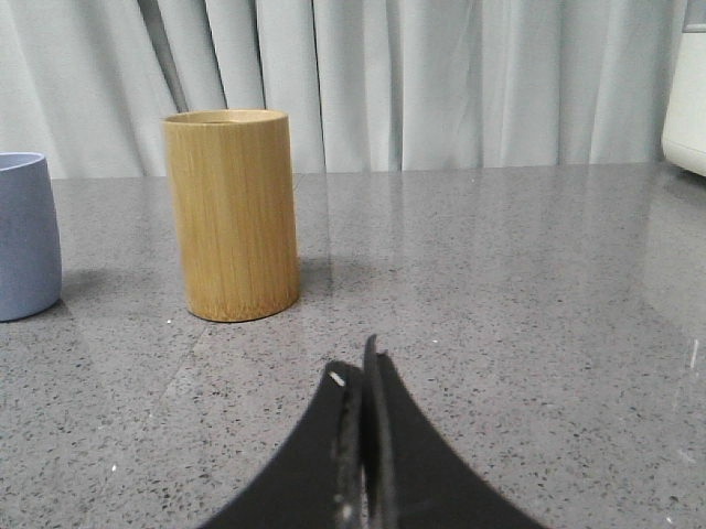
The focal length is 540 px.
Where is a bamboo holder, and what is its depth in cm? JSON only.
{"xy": [230, 215], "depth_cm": 33.6}
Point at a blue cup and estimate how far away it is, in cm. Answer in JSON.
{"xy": [28, 234], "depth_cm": 36.4}
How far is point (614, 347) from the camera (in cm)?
31.5
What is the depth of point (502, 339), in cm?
32.8
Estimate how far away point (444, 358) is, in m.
0.31
